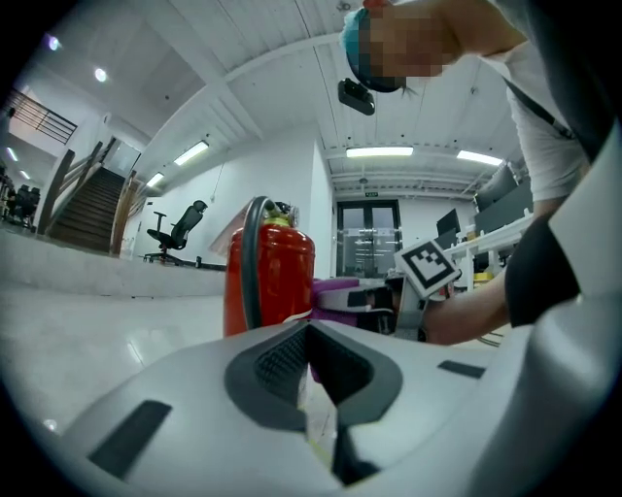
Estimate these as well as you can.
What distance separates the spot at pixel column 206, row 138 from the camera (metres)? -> Along the camera's viewing axis, the spot at pixel column 206, row 138 is 2.207m out.
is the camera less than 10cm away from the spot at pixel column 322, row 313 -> No
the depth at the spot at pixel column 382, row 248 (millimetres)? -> The camera sees the spot at pixel column 382, row 248 at a depth of 3827mm.
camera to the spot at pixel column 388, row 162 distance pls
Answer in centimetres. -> From the lens, the spot at pixel column 388, row 162 is about 276.8cm away.
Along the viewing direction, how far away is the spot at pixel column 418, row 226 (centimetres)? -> The depth of the spot at pixel column 418, row 226 is 353.4cm.
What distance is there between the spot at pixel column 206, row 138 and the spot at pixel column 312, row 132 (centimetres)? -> As the crow flies, the spot at pixel column 206, row 138 to the spot at pixel column 312, row 132 is 220.6cm.
